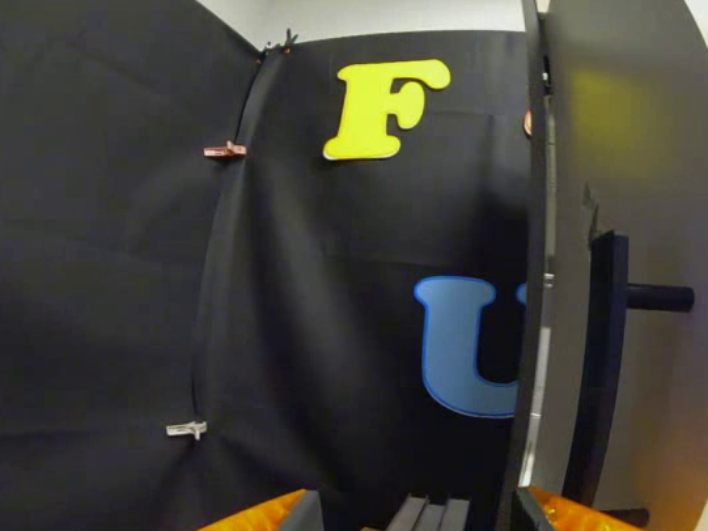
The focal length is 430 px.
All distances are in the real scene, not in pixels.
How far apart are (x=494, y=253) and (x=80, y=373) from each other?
2.780ft

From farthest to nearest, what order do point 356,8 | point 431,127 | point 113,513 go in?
point 356,8 → point 431,127 → point 113,513

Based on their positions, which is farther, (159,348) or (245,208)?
(245,208)

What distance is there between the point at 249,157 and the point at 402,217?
1.389 feet

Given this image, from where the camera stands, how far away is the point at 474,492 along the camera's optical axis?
0.746 metres

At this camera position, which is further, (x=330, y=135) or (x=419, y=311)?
(x=330, y=135)

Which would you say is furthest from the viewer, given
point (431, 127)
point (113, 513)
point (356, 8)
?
point (356, 8)

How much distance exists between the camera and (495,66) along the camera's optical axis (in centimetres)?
89.2

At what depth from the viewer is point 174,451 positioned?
2.560 ft

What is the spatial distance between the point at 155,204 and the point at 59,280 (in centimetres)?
27.6

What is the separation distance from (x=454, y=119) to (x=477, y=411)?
2.425ft

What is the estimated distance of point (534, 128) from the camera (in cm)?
34.6

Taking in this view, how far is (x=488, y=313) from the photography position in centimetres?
80.6

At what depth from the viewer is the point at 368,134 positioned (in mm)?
954

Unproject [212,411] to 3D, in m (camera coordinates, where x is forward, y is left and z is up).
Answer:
(0.876, 0.338, -0.370)

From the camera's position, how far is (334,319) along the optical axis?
90.4 cm

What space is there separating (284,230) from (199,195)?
223 mm

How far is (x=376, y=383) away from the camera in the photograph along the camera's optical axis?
0.859 metres

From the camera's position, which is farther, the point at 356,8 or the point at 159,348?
the point at 356,8

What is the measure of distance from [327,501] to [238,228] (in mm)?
761

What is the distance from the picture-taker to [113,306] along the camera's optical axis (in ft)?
2.290

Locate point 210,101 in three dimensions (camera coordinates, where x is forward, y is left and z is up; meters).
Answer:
(0.908, 0.361, 0.453)

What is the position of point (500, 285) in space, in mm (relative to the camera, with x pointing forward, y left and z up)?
(807, -295, -44)
